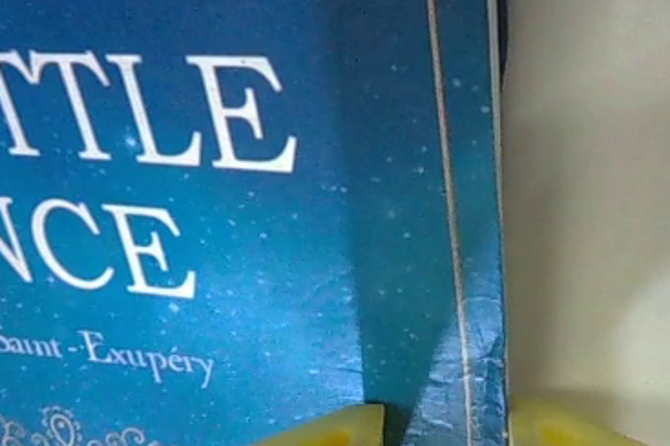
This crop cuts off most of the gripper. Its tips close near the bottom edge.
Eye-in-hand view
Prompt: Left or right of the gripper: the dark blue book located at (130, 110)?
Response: Should be left.

